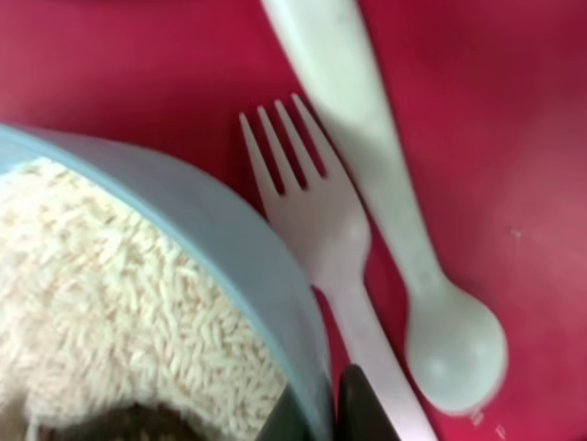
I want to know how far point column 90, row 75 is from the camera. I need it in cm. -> Maybe 12.1 centimetres.
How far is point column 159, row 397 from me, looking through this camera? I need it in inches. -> 4.7 inches from the camera.
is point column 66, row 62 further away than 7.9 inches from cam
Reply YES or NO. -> NO
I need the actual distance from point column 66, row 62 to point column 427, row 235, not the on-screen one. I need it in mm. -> Best guess: 109 millimetres.
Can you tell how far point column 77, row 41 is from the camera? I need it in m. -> Looks like 0.118 metres.
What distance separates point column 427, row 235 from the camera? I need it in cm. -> The camera is 14.6 centimetres from point column 427, row 235.
